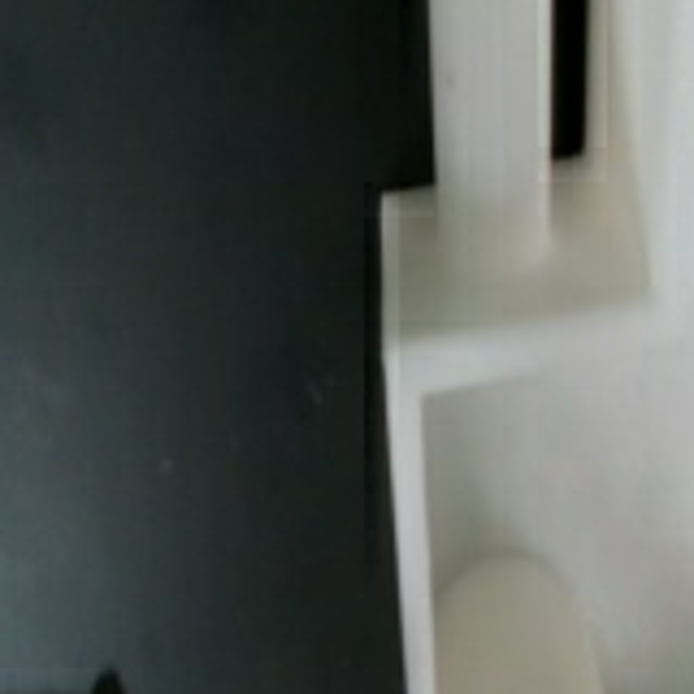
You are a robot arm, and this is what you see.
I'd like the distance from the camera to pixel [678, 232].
The photo places pixel [678, 232] at a depth of 0.103m.

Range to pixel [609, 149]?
Pixel [609, 149] sits 0.101m from the camera.

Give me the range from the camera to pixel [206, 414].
Along the camera's viewing axis, pixel [206, 414] is 0.116m out.

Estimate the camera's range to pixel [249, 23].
The distance between the camera and pixel [249, 23] comes out to 0.099m.

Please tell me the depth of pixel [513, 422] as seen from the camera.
The photo places pixel [513, 422] at a depth of 0.113m.

